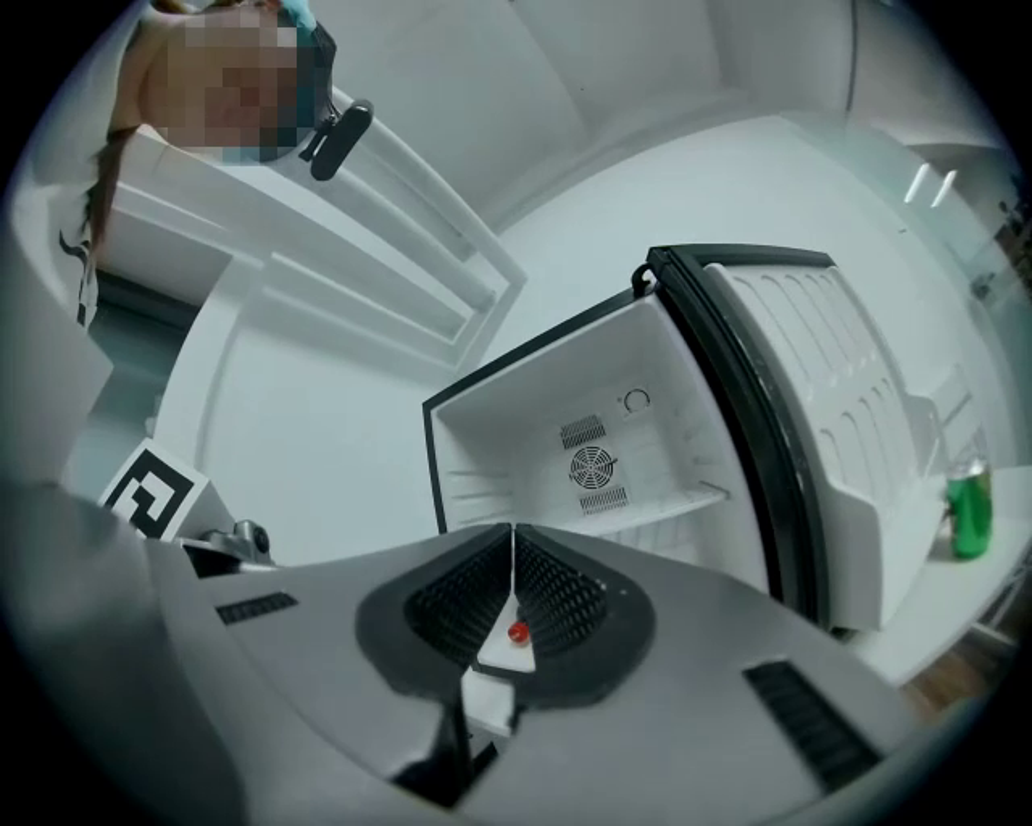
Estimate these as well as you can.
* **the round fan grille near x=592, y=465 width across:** 0.082 m
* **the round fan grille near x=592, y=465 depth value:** 0.444 m
